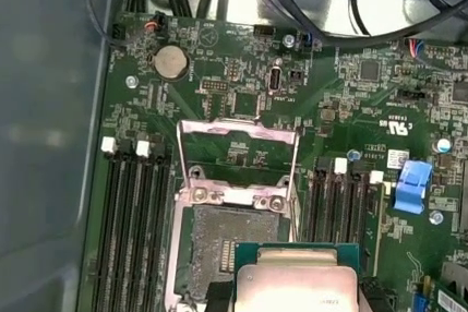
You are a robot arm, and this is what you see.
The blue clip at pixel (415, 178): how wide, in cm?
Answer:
It measures about 1.8 centimeters.
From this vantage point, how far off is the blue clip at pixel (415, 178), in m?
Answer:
Estimated at 0.259 meters.
